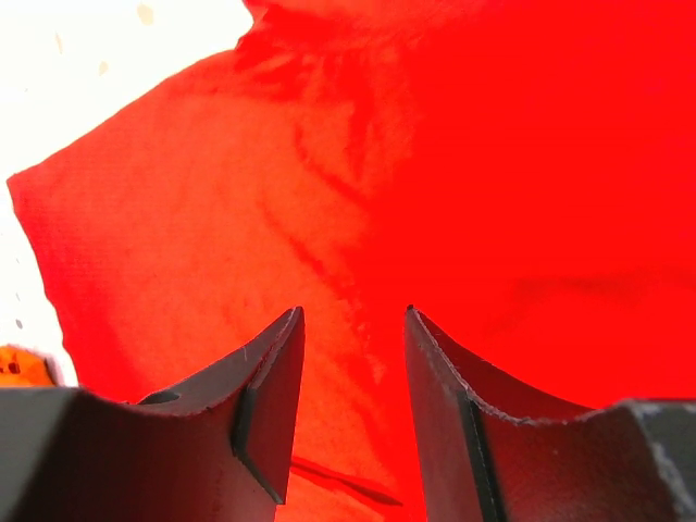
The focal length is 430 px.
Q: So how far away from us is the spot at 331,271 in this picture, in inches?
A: 8.7 in.
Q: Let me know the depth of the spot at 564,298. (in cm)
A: 16.0 cm.
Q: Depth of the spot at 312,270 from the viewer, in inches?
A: 9.0 in.
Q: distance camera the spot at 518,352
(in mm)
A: 175 mm.
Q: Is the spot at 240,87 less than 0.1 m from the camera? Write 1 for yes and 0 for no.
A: 0
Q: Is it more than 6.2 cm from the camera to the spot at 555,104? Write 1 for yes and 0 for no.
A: 1
